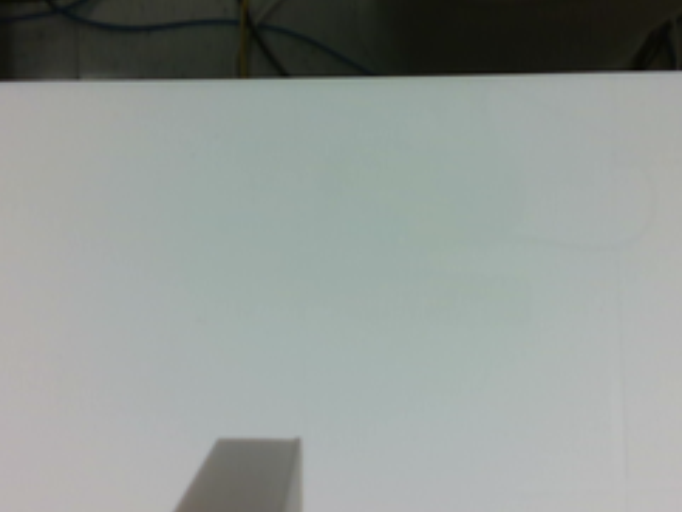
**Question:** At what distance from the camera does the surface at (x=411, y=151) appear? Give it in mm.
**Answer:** It's roughly 323 millimetres from the lens.

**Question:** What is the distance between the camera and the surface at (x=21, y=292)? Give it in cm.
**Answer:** I'd say 32.4 centimetres.

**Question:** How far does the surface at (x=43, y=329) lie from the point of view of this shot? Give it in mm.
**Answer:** It's roughly 325 millimetres from the lens.

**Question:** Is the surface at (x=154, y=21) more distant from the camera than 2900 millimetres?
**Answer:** No.

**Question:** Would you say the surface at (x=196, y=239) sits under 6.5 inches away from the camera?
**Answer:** No.

